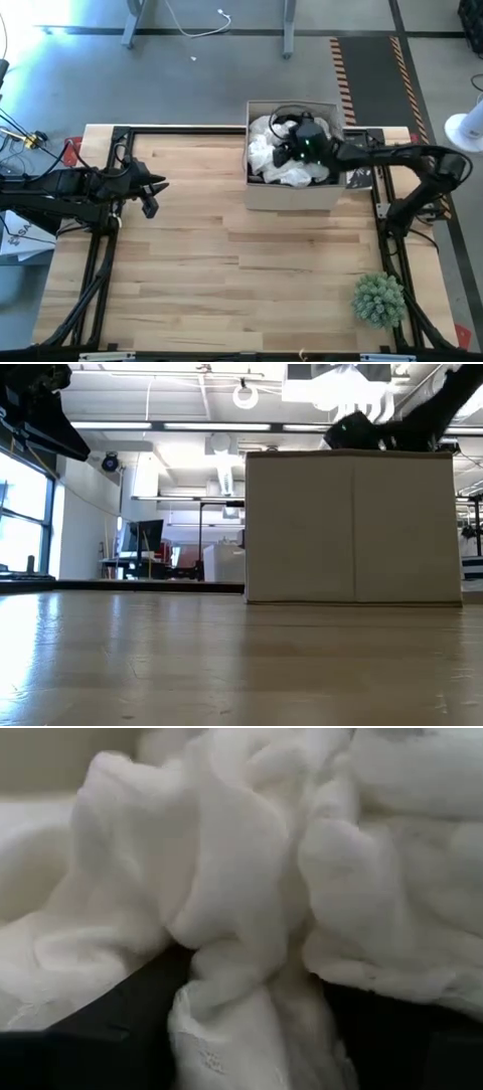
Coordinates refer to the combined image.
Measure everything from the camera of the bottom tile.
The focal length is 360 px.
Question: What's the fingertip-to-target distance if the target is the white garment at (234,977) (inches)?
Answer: 1.0 inches

